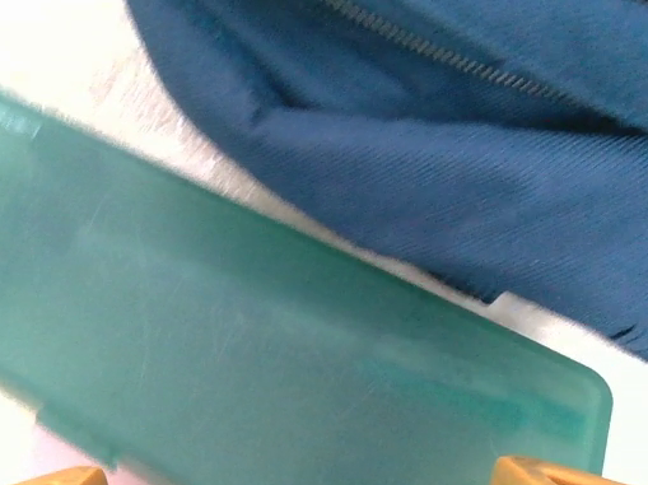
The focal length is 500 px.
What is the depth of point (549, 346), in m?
0.138
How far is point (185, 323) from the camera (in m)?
0.152
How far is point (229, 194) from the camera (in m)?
0.158
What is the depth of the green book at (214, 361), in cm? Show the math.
Actual size: about 8.5 cm
Edge pixels: (158, 482), (280, 222)
Apparent size = sqrt((280 - 158)^2 + (482 - 222)^2) = 287 px
Distance = focal length * actual size / apparent size = 500 * 8.5 / 287 = 14.8 cm
